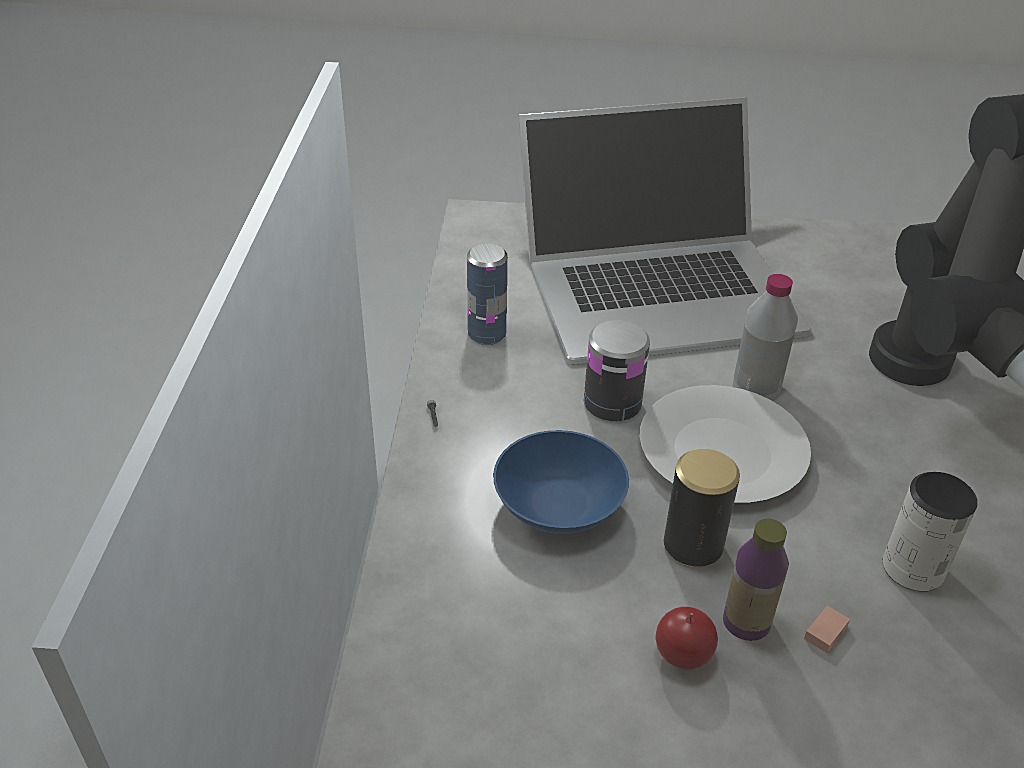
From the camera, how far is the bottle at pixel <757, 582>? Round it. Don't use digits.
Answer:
one hundred one centimetres
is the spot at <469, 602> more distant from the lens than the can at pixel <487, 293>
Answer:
no
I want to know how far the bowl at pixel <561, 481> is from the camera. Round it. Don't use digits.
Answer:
one hundred twenty-three centimetres
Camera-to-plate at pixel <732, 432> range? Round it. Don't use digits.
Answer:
one hundred thirty centimetres
